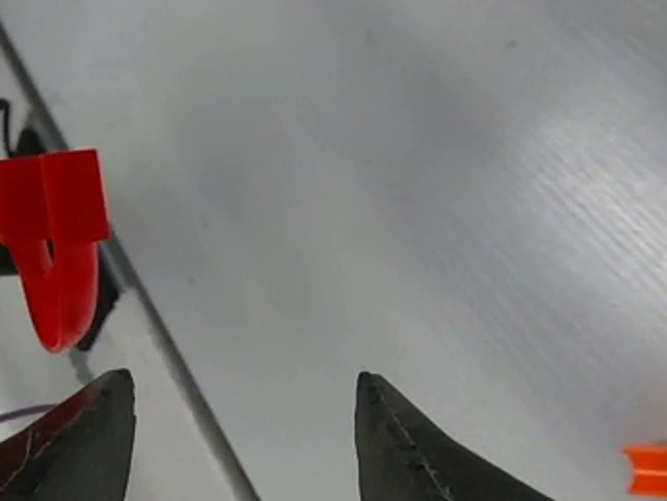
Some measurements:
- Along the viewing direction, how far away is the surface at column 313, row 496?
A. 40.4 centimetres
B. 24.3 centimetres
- A. 40.4 centimetres
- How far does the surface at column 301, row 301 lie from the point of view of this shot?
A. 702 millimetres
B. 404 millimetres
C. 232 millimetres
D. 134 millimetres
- B. 404 millimetres
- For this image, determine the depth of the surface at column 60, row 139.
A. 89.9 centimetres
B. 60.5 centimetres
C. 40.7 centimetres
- B. 60.5 centimetres
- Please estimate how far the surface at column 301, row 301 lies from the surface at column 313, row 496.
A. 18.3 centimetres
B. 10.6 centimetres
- B. 10.6 centimetres
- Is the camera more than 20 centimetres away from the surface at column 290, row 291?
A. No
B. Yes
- B. Yes
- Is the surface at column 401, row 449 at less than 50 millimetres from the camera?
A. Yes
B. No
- B. No
